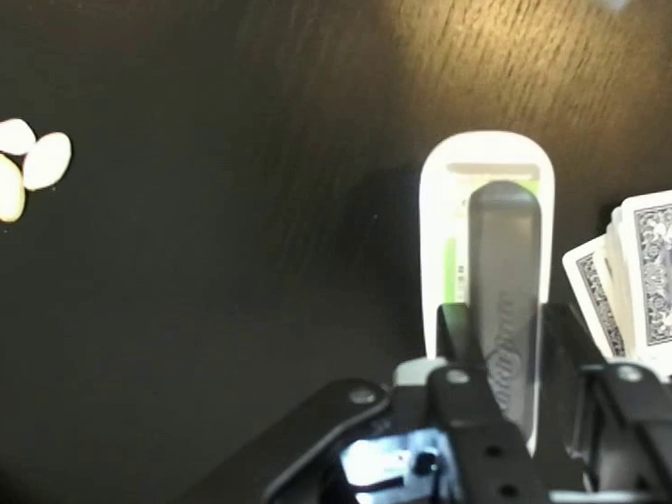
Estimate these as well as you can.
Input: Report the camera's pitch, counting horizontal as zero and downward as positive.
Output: 81°
